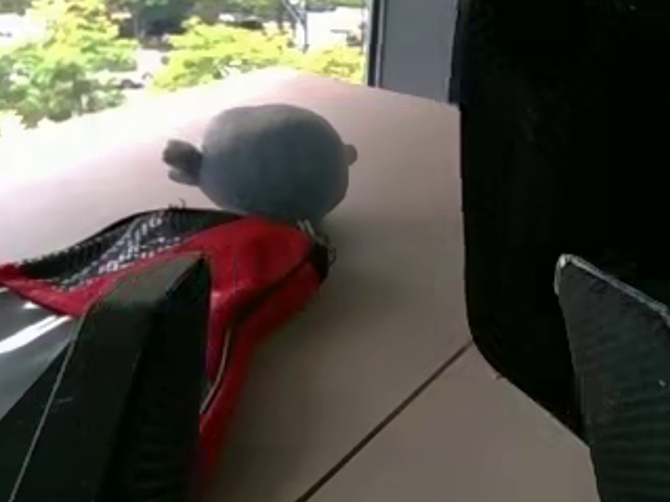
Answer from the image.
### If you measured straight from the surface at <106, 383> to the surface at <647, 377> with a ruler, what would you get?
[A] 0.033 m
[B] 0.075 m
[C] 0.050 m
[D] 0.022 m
C

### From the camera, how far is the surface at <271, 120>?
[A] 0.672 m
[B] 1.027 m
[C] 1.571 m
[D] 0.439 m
D

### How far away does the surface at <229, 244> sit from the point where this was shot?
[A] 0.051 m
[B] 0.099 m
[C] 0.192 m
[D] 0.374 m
D

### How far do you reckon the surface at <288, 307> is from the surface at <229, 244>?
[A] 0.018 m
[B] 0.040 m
B

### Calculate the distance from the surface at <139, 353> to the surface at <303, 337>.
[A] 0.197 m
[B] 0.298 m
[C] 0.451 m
B

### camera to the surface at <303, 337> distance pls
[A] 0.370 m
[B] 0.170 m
A

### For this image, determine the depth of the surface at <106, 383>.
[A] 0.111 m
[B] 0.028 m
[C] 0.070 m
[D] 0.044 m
C

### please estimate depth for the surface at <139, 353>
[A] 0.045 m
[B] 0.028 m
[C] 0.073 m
C

